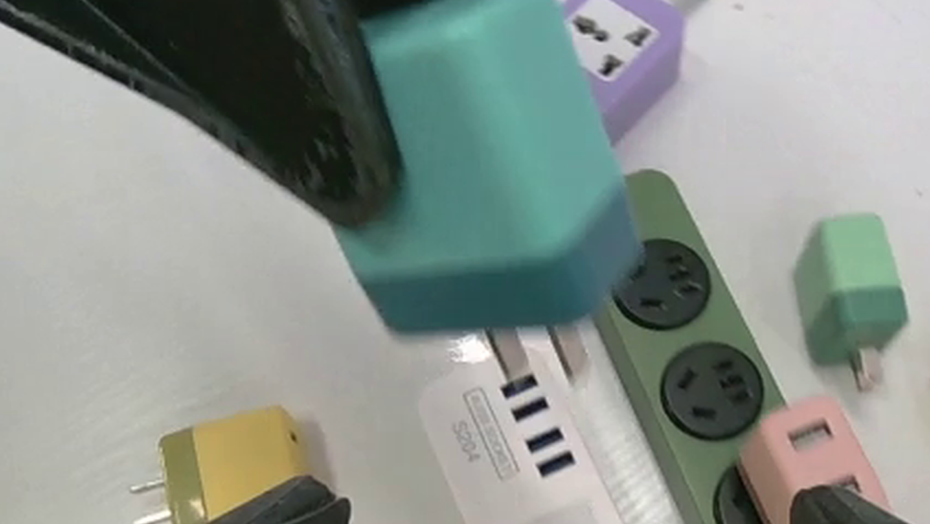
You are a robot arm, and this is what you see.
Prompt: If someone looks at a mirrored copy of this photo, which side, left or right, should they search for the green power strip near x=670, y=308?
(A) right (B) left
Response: (B)

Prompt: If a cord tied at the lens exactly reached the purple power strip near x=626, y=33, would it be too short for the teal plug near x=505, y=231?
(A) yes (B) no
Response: (B)

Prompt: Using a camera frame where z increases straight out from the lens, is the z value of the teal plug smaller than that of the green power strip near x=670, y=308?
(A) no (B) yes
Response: (B)

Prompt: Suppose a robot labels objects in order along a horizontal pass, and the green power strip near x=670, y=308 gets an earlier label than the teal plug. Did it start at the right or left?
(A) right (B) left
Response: (A)

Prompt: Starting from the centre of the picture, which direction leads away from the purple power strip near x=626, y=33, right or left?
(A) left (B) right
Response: (A)

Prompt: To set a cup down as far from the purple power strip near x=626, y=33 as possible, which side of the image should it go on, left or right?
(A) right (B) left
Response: (B)

